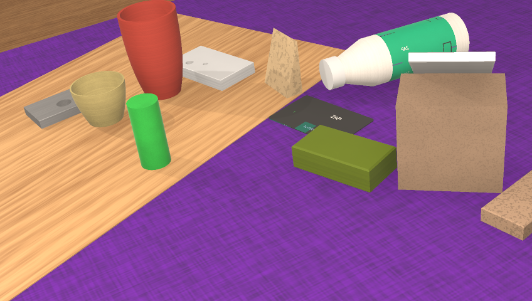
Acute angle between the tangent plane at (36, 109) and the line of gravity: 90 deg
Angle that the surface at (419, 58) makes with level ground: 56 deg
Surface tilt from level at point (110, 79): 82 deg
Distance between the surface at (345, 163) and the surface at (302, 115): 4.9 in
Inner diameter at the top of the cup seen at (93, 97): 2.0 in
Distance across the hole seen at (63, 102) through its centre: 0.6 in
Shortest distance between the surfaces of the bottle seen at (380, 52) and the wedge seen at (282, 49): 0.7 in
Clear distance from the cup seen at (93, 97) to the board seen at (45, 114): 0.4 in
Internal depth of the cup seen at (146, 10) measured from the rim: 3.2 in
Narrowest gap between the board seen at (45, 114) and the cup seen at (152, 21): 1.7 in
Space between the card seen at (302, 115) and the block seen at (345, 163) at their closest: 0.2 in
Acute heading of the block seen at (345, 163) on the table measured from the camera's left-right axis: 39 deg
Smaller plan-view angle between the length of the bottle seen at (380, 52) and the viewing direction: 72 deg
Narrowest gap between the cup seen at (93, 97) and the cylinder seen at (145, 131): 2.8 in
